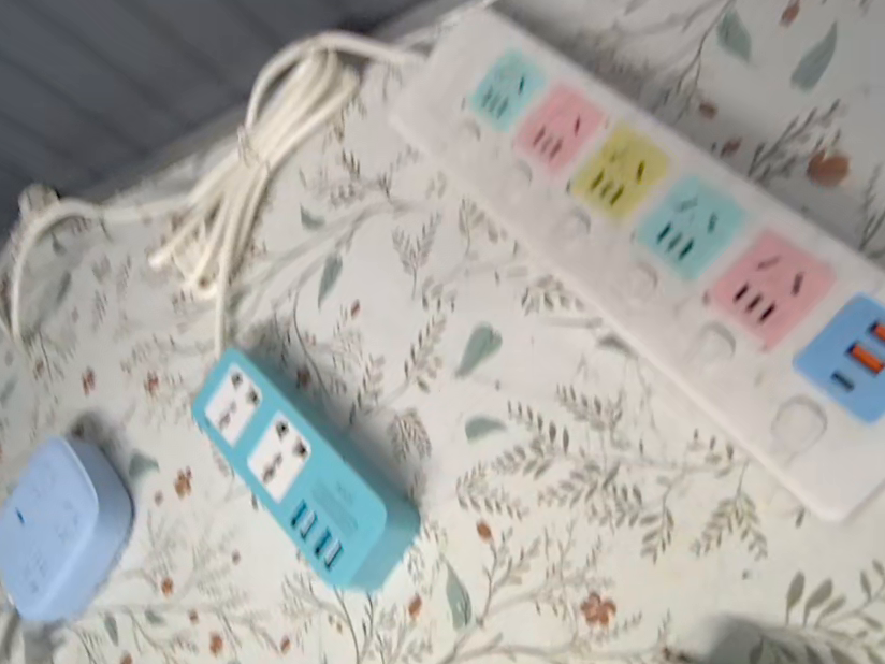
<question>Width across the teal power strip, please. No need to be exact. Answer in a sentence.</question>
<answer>That'd be about 0.05 meters.</answer>
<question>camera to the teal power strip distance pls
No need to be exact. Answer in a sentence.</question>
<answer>It's 0.36 meters away.</answer>
